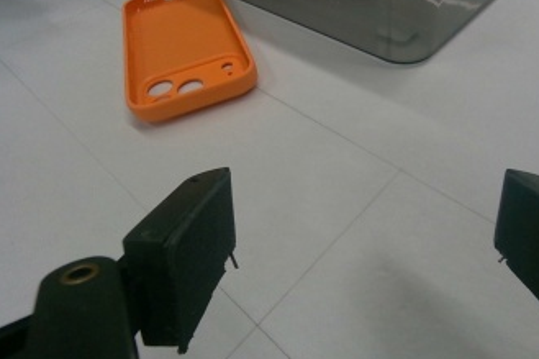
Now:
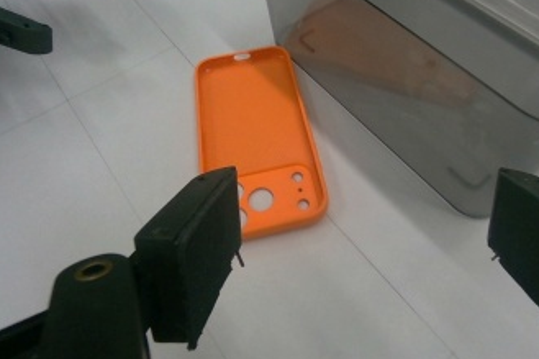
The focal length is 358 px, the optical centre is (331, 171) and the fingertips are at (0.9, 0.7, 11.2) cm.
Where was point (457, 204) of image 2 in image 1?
[388, 54]
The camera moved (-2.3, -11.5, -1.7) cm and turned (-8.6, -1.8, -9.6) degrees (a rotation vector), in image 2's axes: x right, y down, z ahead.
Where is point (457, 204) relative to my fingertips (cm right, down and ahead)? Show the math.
Same point in image 1: (388, 54)
Lens distortion: small
Corrected for the turn = (388, 54) rotated by (8.6, 1.8, 9.6) degrees = (428, 3)
Parallax in y = 3 − 204 = -201 px
Pixels from centre = 3 − 171 = -168 px
Depth = (focal length × move down − pixels from centre × move ahead) ÷ parallax = (358 × (-11.5) − (-168) × (-1.7)) ÷ (-201) = (-4117 − 285.6) ÷ (-201) = -4402.6 ÷ (-201) = 21.9 cm
Right of the camera = (x − centre x) × depth ÷ focal length = (457 − 331) × 21.9 ÷ 358 = 7.7 cm
Down from the camera = (y − centre y) × depth ÷ focal length = (204 − 171) × 21.9 ÷ 358 = 2.0 cm
From the fingertips = (right, down, depth) − fingertips = (7.7, 2.0, 21.9) − (0.9, 0.7, 11.2) = (6.8, 1.3, 10.7) cm
Between the fingers? no
